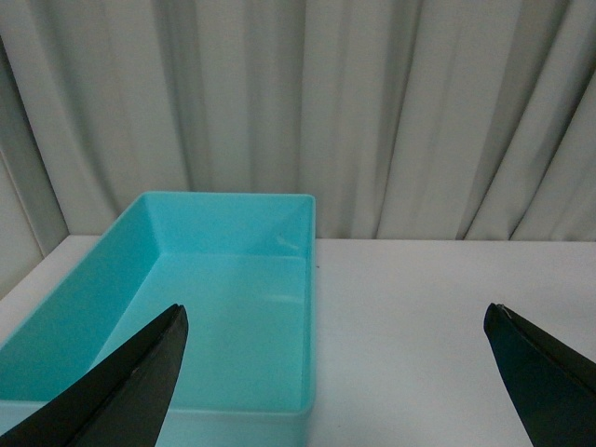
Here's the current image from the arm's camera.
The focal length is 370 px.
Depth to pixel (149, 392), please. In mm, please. 80 millimeters
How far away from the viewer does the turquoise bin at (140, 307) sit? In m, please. 0.464 meters
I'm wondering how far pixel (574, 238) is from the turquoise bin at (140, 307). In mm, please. 680 millimeters
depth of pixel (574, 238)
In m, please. 0.613 meters
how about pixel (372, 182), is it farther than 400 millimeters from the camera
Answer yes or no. yes
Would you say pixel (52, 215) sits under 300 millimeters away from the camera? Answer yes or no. no
